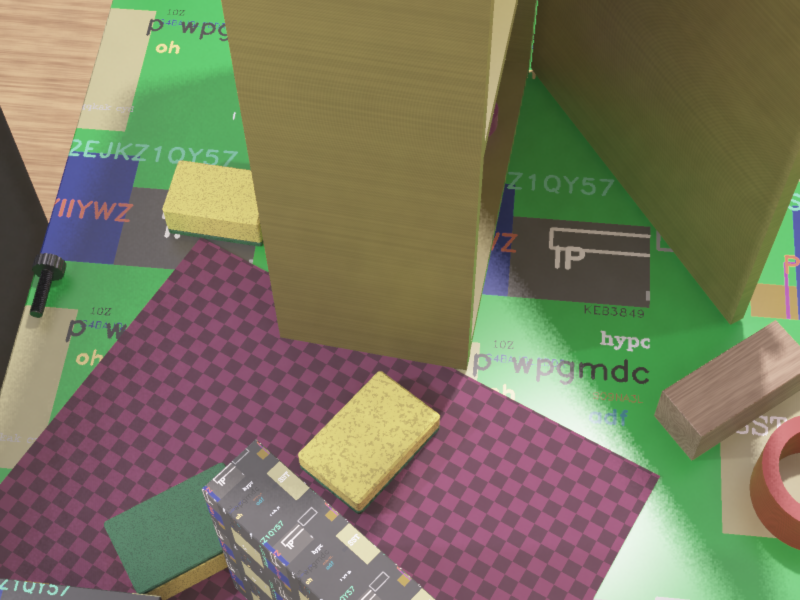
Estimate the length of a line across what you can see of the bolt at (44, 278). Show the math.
True span: about 5.9 cm
Edges: (32, 316), (53, 255)
Apparent span = sqrt((53 - 32)^2 + (316 - 255)^2) = 65 px
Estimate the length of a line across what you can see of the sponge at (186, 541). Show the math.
True span: about 7.7 cm
Edges: (162, 492), (205, 578)
Apparent span = sqrt((205 - 162)^2 + (578 - 492)^2) = 96 px
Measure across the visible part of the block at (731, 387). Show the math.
True span: about 6.2 cm
Edges: (713, 359), (752, 420)
Apparent span = sqrt((752 - 713)^2 + (420 - 359)^2) = 72 px
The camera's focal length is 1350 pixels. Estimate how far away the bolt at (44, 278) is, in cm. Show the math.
Distance from the camera = focal length * true span / apparent span = 1350 * 5.9 / 65 = 122.5 cm
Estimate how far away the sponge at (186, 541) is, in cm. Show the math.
Distance from the camera = focal length * true span / apparent span = 1350 * 7.7 / 96 = 108.3 cm
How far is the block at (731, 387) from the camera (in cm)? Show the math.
Distance from the camera = focal length * true span / apparent span = 1350 * 6.2 / 72 = 116.2 cm
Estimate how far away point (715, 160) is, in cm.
109.1
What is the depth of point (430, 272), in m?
1.05
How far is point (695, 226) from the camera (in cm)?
117.1
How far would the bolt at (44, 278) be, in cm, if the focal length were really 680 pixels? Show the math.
Distance from the camera = focal length * true span / apparent span = 680 * 5.9 / 65 = 61.7 cm
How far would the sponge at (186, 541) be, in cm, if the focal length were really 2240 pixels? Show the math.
Distance from the camera = focal length * true span / apparent span = 2240 * 7.7 / 96 = 179.7 cm
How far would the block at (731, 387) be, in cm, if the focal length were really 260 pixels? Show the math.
Distance from the camera = focal length * true span / apparent span = 260 * 6.2 / 72 = 22.4 cm
